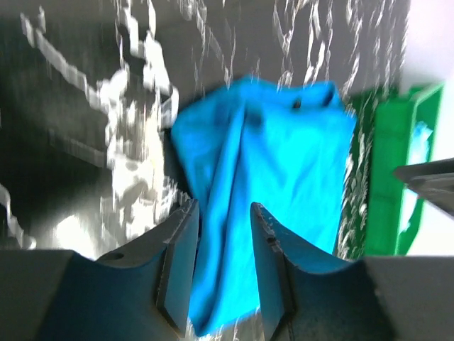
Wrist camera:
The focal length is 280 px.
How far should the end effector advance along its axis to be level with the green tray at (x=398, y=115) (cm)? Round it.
29 centimetres along the approach axis.
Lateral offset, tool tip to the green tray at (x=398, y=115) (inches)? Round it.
11 inches right or so.
